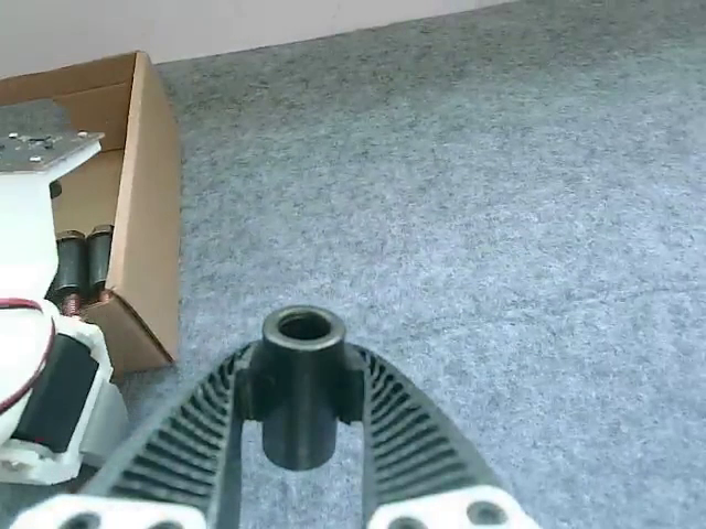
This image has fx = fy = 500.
[request] Depth reading at the black cylindrical sleeve at x=299, y=387? [centimetres]
[reply] 11.1 cm
[request] Can you tell me which is farther away, the point at x=384, y=429 or the point at x=233, y=317?
[reply] The point at x=233, y=317
[request] What depth would a depth sensor at the camera report for the point at x=93, y=19? [centimetres]
[reply] 37.8 cm
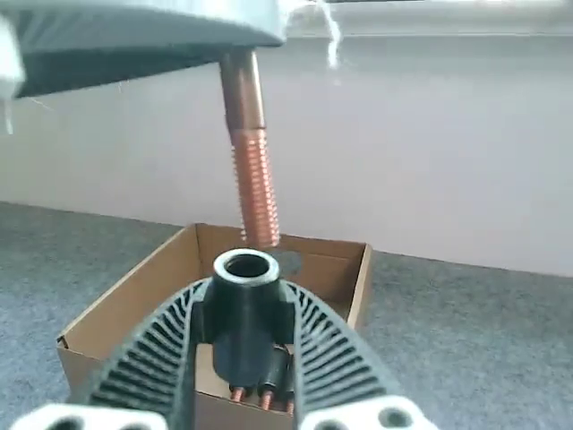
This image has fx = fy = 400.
[request] Depth reading at the black sleeve at x=243, y=308? [centimetres]
[reply] 10.9 cm
[request] Can you tell me which is farther away, the box at x=144, y=291 or the point at x=430, y=156?
[reply] The point at x=430, y=156
[request] What depth would a depth sensor at the camera report for the white wall at x=431, y=151? [centimetres]
[reply] 41.4 cm
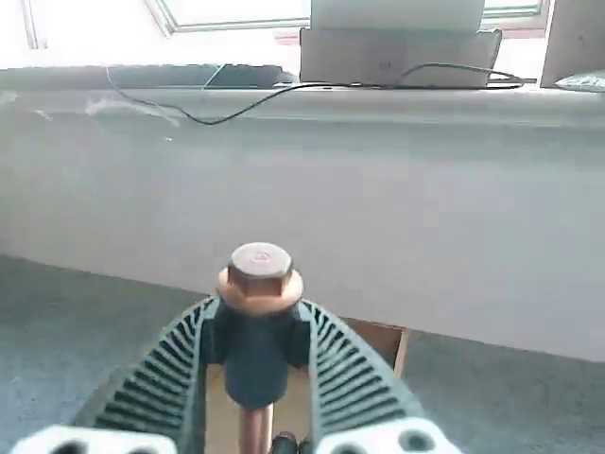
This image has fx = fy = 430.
[request] Depth reading at the bolt at x=260, y=273? [centimetres]
[reply] 10.9 cm
[request] Can you tell me which is farther away, the point at x=58, y=279 or the black sleeve at x=256, y=350?
[reply] The point at x=58, y=279
[request] What depth would a depth sensor at the camera report for the point at x=285, y=37? [centimetres]
[reply] 86.3 cm
